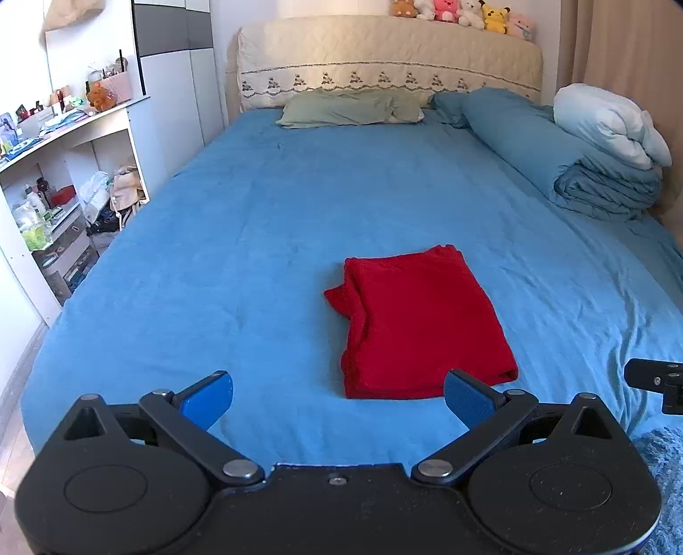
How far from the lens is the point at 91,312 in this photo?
1.578ft

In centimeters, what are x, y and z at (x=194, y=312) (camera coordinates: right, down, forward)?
(-23.4, 5.3, 48.6)

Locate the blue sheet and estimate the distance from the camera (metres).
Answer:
(254,239), 0.645 metres

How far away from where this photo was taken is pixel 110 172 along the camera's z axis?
3.633ft

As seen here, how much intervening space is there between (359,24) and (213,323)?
179.4 cm

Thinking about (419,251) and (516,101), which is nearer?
(419,251)

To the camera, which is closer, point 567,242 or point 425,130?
point 567,242

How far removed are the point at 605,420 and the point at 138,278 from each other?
26.70 inches

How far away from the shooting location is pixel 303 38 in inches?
58.55

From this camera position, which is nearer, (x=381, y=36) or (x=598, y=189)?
(x=598, y=189)

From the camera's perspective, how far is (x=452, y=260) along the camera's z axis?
1.766 ft

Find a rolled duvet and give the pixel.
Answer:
(577,168)

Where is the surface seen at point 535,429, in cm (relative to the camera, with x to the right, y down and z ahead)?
(6.0, 4.6, 8.0)

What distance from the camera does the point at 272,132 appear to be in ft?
4.220

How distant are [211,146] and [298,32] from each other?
0.962 m

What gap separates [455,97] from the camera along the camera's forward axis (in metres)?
1.422

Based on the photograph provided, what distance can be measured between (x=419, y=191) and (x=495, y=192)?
0.714 ft

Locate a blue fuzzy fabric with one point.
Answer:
(672,474)

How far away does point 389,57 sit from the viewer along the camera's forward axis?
1512 millimetres

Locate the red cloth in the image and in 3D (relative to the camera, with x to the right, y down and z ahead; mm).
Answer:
[420, 321], at (110, 61, 445)

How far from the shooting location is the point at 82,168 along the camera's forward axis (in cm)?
102.0
